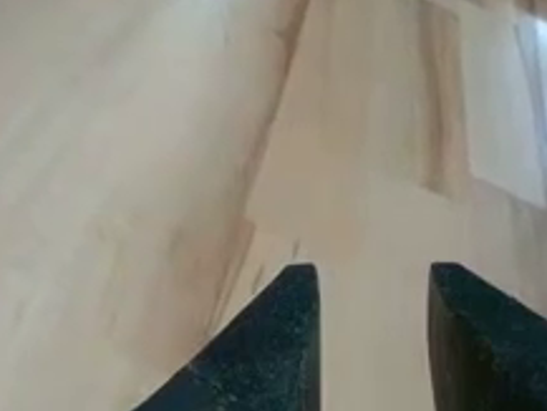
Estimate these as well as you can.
depth from camera for point (220, 407)
About 6.9 cm.
Guess how far point (26, 3) is from the lens.
About 32.4 cm.
Looking at this photo, what's the depth of point (424, 104)?
About 39.6 cm.
How far does point (170, 107) lie from the point of view of this shot?
About 31.4 cm.
From the camera, how far is point (444, 278)?
About 10.3 cm.
What's the 3D distance point (497, 389) to point (220, 407)?
About 2.8 cm.
